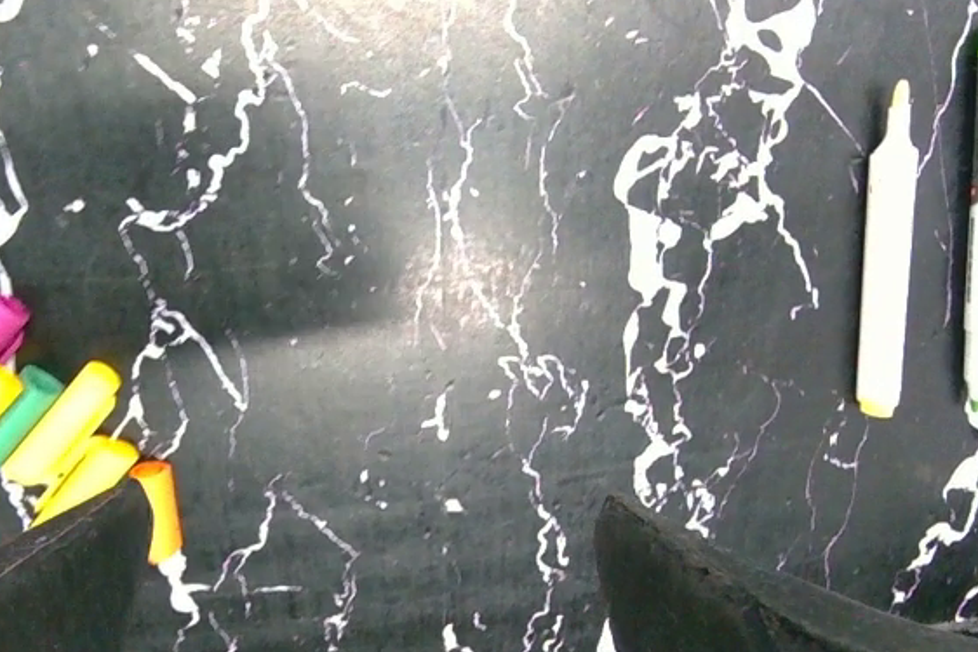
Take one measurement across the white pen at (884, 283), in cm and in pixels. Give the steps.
True size: about 11.1 cm
Edges: (876, 416), (898, 83)
Size in the image = sqrt((898 - 876)^2 + (416 - 83)^2) = 334 px
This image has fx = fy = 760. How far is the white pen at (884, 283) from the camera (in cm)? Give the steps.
Distance from the camera = focal length * true size / size in the image = 760 * 11.1 / 334 = 25.3 cm
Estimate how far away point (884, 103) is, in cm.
22.8
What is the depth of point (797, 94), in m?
0.222
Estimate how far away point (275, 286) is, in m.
0.220
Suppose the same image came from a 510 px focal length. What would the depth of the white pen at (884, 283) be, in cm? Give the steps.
Distance from the camera = focal length * true size / size in the image = 510 * 11.1 / 334 = 16.9 cm
